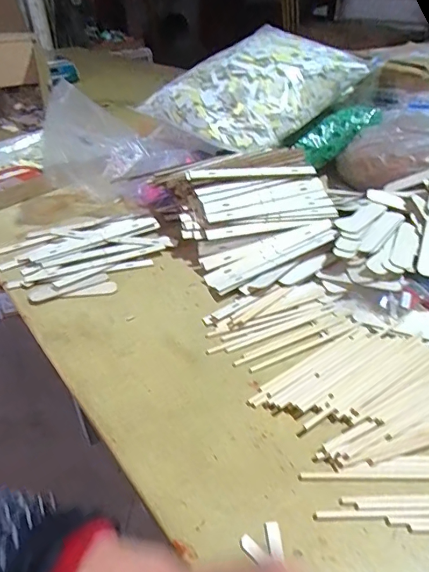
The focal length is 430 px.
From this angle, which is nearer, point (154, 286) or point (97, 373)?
point (97, 373)

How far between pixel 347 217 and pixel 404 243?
3.38 inches

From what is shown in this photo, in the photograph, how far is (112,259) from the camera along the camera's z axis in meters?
0.614

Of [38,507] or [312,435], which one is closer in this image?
[38,507]

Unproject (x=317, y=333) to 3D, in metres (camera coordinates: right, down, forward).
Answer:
(0.119, 0.055, 0.489)

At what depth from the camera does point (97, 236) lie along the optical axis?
0.650 metres

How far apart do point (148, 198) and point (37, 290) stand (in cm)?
26.2

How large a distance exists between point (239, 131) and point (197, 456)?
531 millimetres

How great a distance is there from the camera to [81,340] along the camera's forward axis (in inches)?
19.31

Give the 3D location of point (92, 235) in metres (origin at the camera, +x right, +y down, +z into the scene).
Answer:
(-0.187, -0.078, 0.653)

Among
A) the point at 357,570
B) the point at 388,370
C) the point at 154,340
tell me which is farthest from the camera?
the point at 154,340

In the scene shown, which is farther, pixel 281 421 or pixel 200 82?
pixel 200 82

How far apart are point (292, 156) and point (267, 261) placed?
19.8cm

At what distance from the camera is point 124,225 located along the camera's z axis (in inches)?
26.42

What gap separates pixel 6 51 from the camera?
1.038 meters

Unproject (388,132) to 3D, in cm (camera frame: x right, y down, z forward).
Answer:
(30.6, -27.0, 75.0)

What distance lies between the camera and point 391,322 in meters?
0.493

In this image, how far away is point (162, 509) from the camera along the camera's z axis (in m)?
0.336

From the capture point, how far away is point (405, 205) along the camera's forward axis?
2.117 ft

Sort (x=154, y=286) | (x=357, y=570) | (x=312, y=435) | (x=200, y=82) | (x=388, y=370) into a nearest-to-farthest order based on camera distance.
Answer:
(x=357, y=570)
(x=312, y=435)
(x=388, y=370)
(x=154, y=286)
(x=200, y=82)

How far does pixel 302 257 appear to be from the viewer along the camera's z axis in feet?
1.929

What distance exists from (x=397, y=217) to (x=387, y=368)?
0.863 ft

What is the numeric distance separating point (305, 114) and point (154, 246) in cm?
36.0
